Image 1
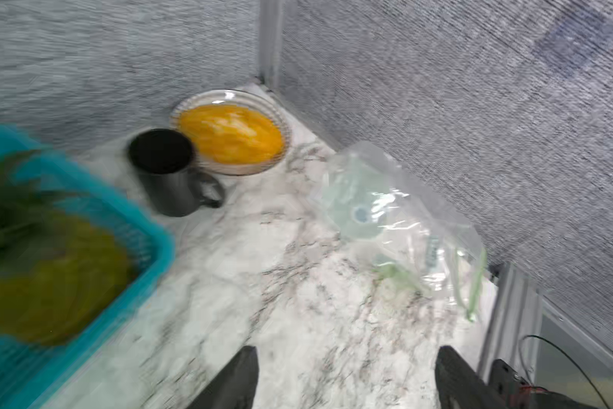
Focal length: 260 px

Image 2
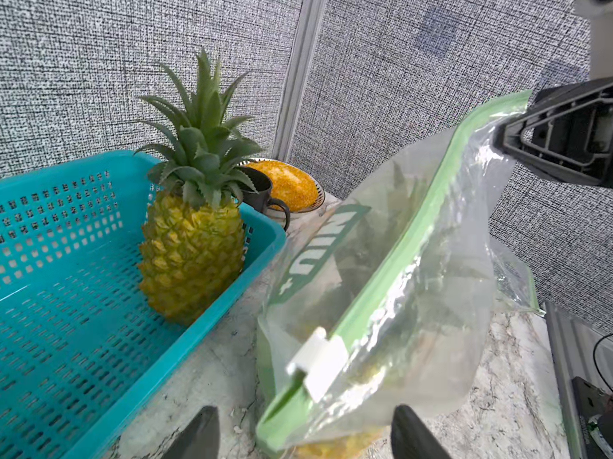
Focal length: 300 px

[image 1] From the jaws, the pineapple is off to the left as seen in the photo.
